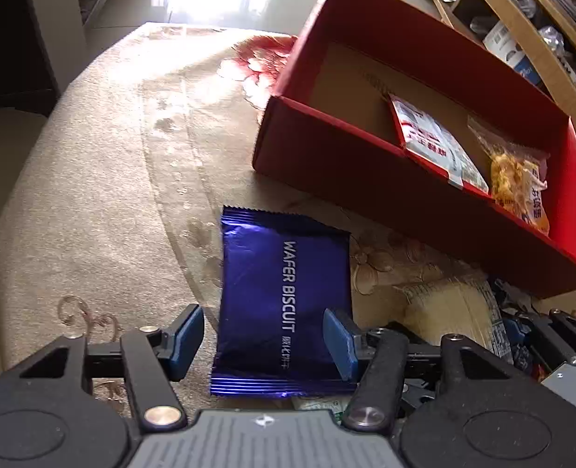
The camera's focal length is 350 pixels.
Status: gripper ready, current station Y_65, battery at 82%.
**Question:** Could you estimate how far point (x=157, y=202) is from the camera (cm)?
**Answer:** 19.4 cm from the camera.

**Question:** In this photo, does the shiny blue wafer biscuit packet located at (x=284, y=300) lie less than 9 cm from the point the shot was taken from?
**Answer:** no

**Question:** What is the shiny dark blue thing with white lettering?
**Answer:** a wafer biscuit packet

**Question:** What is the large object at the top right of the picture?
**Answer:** a red open box

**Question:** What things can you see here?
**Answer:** a blue packet, a red box with packets inside, a patterned tablecloth, and black gripper fingers

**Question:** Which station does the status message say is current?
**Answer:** Y_65

